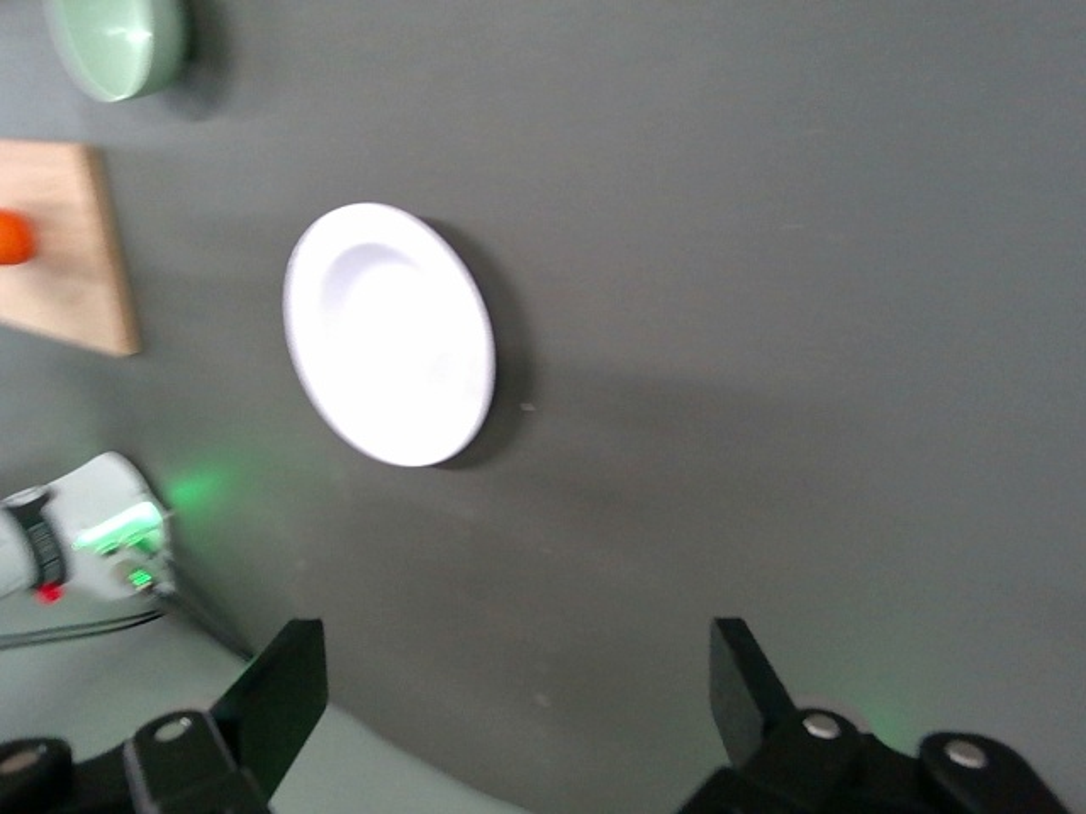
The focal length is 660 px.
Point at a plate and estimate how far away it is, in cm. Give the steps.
Pixel: (391, 338)
Endpoints: (346, 207), (432, 463)
Apparent size = sqrt((432 - 346)^2 + (463 - 207)^2) = 270 px
Physical size ≈ 21.6 cm
Depth = focal length * physical size / apparent size = 660 * 21.6 / 270 = 52.8 cm
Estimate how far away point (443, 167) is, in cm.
49.7
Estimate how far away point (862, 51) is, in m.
0.345
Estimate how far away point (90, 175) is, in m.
0.717
